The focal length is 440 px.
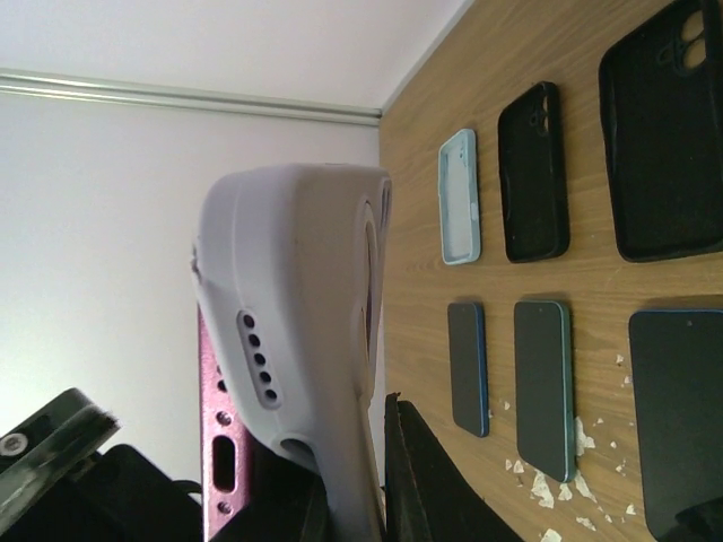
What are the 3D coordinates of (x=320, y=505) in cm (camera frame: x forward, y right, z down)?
(6.0, -0.6, 3.2)

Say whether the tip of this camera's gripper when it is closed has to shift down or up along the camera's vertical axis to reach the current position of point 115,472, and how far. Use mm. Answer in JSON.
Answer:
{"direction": "down", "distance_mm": 35}

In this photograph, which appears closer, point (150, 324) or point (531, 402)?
point (531, 402)

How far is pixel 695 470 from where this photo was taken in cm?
25.2

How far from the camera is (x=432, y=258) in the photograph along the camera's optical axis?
606mm

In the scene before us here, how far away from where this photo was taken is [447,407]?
22.20 inches

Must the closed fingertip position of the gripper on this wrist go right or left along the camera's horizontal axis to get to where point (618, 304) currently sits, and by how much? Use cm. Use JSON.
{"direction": "right", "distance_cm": 18.1}

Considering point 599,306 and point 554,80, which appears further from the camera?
point 554,80

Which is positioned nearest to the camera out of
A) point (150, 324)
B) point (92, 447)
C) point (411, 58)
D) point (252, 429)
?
point (252, 429)

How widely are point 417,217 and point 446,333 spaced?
0.184 meters

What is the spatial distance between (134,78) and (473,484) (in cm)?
79.7

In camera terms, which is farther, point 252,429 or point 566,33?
point 566,33

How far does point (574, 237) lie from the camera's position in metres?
0.353

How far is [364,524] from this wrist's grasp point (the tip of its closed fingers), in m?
0.035

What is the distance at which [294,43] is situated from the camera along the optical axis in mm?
631

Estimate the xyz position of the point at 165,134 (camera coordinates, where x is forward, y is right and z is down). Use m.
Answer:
(0.777, -0.350, -0.244)

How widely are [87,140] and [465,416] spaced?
0.740 metres

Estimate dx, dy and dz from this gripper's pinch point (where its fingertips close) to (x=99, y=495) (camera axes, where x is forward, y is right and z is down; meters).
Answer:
(0.046, -0.086, 0.039)

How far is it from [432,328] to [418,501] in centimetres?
56.0

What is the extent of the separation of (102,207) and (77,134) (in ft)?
0.419

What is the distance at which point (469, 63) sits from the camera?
0.508 metres

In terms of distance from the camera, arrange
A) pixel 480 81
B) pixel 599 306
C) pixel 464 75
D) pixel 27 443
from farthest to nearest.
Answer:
1. pixel 464 75
2. pixel 480 81
3. pixel 599 306
4. pixel 27 443

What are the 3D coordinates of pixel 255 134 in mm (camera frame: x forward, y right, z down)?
(823, -200, -257)

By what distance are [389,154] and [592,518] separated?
0.607 metres

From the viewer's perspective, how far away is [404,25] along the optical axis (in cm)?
58.8

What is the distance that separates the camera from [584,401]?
0.342m

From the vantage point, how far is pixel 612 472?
31.6cm
